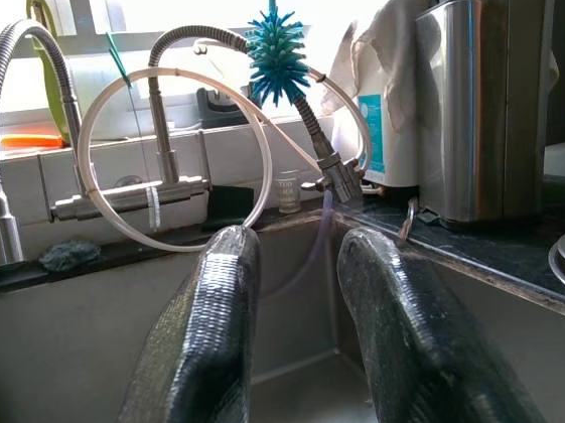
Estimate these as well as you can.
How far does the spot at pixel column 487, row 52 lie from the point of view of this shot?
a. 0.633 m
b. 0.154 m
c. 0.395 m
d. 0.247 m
c
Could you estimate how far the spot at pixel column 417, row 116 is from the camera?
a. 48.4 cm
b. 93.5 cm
a
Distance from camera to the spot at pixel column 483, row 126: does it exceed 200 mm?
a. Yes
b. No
a
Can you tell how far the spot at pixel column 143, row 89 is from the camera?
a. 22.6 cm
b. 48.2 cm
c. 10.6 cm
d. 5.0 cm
b
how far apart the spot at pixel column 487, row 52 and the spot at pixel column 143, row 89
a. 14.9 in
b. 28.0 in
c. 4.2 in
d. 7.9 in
a
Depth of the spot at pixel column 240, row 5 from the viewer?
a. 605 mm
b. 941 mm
a
